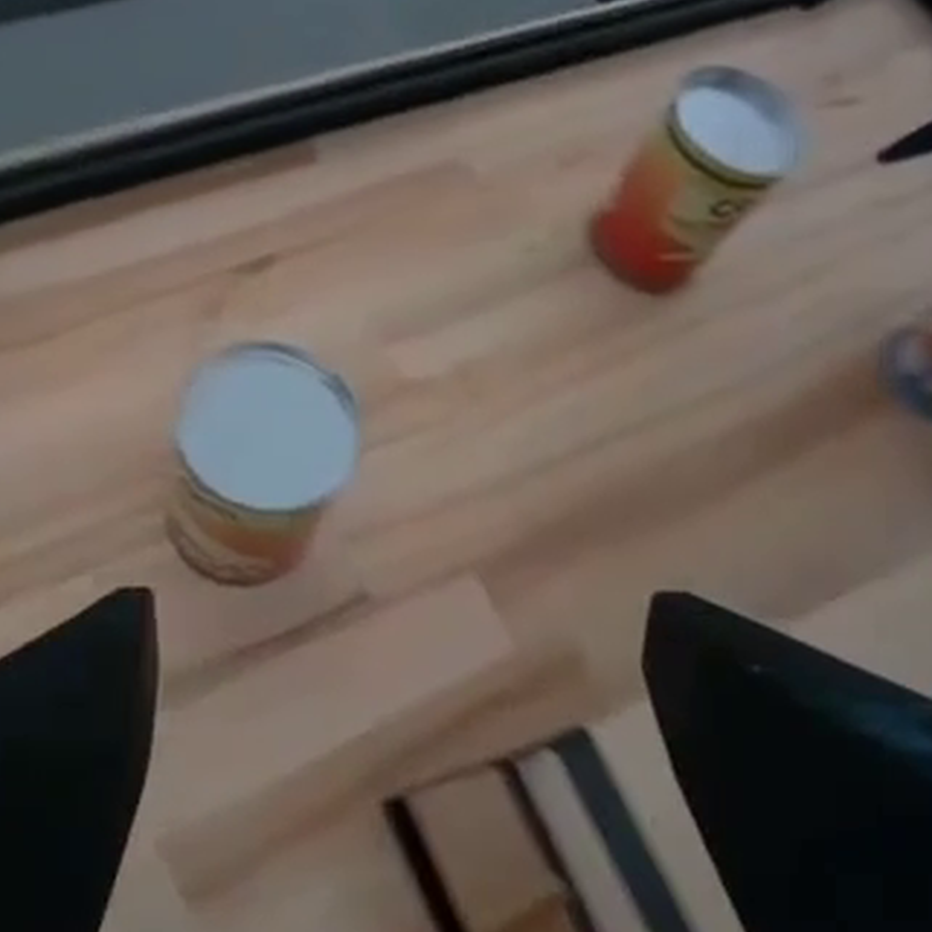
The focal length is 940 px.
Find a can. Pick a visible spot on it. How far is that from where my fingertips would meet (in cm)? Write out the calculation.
Where the fingertips would meet: pixel (419, 641), depth ≈ 11.0 cm
Can: pixel (271, 407), depth ≈ 34.4 cm
Forward = object depth - fingertip depth = 34.4 - 11.0 = 23.4 cm
Right of the fingertips ≈ -3.2 cm
Down from the fingertips ≈ -4.4 cm
Distance = sqrt(forward^2 + right^2 + down^2) = sqrt(23.4^2 + (-3.2)^2 + (-4.4)^2) = 24.0 cm
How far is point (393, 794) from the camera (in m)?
0.393
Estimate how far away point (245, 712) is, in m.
0.395
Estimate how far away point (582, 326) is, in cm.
50.8
